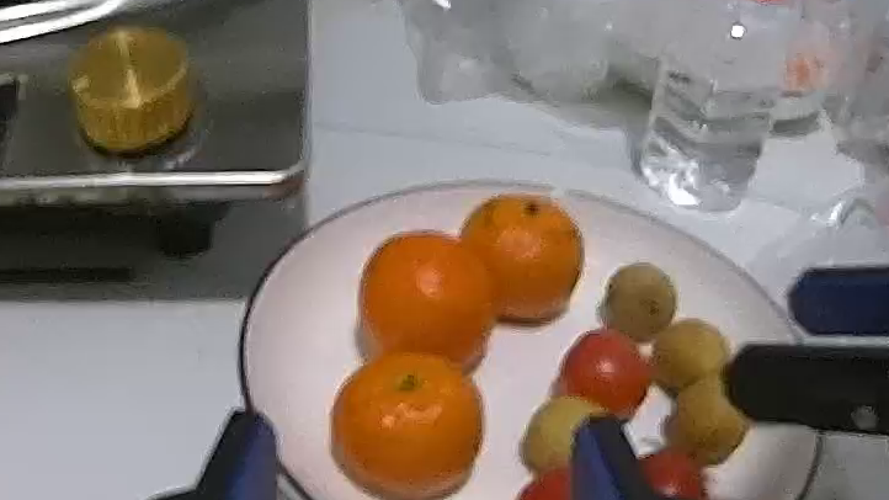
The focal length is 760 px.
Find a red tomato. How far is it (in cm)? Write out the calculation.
Location: (603, 370)
Endpoints: (566, 352), (648, 387)
Span in the image = sqrt((648 - 566)^2 + (387 - 352)^2) = 89 px
Physical span ≈ 2.7 cm
Depth = focal length * physical span / span in the image = 760 * 2.7 / 89 = 23.1 cm
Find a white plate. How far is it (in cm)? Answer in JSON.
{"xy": [296, 352], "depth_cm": 22.2}
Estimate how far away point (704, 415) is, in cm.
20.6
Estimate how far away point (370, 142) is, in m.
0.385
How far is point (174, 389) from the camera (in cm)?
23.5
